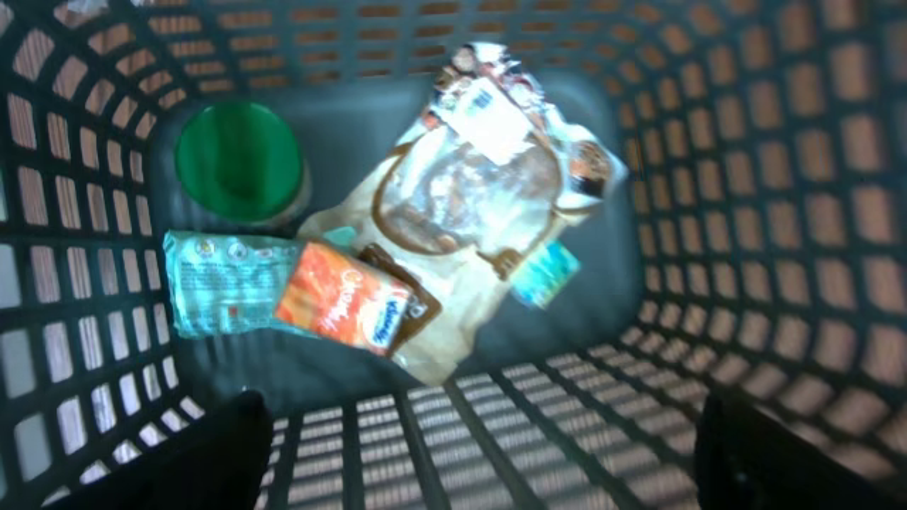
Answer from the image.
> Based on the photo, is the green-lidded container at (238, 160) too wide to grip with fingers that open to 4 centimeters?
Yes
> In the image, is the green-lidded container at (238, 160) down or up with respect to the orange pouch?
Up
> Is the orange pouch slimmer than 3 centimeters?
No
